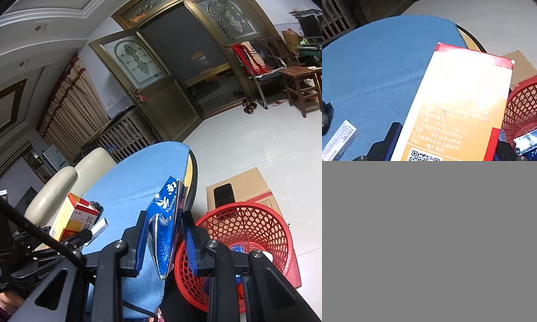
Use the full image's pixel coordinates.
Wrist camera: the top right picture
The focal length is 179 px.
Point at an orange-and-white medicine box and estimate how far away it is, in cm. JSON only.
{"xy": [454, 123], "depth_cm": 8.4}
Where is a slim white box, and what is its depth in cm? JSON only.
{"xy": [340, 144], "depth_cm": 29.5}
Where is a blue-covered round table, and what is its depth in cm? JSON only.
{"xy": [370, 68], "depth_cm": 47.0}
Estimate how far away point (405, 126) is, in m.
0.085
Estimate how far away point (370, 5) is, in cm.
177.4
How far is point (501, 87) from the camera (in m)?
0.089
